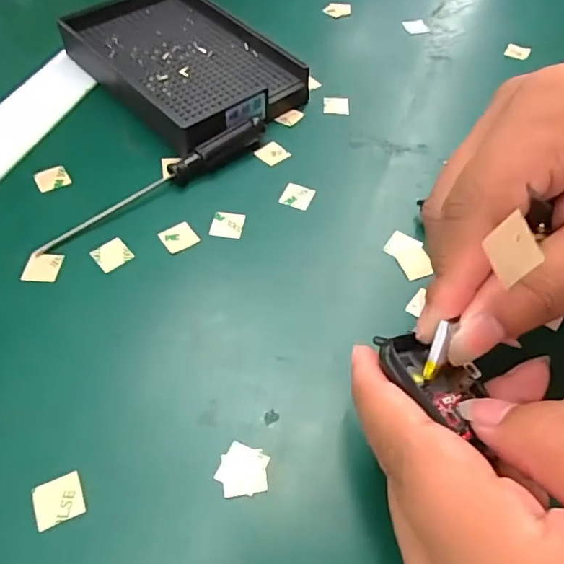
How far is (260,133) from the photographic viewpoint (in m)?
0.29

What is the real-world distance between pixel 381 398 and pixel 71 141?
233mm

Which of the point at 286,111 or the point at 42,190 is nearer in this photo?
the point at 42,190

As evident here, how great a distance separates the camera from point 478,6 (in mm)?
395

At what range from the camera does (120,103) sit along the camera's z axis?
1.042 ft

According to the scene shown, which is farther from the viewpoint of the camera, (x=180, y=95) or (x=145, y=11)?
(x=145, y=11)

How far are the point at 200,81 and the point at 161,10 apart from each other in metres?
0.09

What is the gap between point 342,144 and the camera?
299mm

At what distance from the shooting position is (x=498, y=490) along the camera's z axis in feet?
0.41

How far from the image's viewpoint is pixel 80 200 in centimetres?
27.4

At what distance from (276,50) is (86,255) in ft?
0.55

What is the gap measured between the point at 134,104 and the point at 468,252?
0.755 feet

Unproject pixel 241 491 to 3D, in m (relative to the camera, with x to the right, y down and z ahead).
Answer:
(-0.014, 0.074, 0.190)

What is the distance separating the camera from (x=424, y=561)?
13.2cm

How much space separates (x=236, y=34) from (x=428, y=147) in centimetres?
14.3

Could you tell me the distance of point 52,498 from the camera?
0.622ft

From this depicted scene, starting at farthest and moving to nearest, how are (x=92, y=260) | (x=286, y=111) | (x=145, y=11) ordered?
(x=145, y=11) > (x=286, y=111) > (x=92, y=260)

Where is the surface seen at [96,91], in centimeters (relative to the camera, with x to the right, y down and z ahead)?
(-11.2, -11.5, 32.4)

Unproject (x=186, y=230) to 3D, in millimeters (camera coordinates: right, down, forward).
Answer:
(-47, -25, 261)

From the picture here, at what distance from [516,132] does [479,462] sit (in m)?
0.10

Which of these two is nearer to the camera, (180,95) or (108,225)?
(108,225)

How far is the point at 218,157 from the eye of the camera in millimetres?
280

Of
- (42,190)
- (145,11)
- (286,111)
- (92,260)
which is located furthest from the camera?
(145,11)
